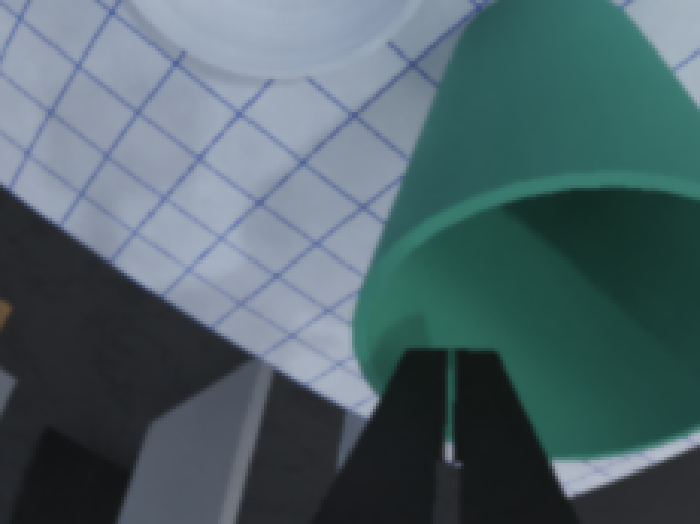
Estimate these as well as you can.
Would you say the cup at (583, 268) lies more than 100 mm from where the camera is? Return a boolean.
true
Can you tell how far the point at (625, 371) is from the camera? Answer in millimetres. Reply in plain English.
The point at (625, 371) appears at a camera distance of 162 mm.
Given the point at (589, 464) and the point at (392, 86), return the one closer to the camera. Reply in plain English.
The nearer to the camera, of the point at (589, 464) and the point at (392, 86), is the point at (392, 86).
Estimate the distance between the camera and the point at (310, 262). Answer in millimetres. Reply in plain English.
The point at (310, 262) sits 276 mm from the camera.
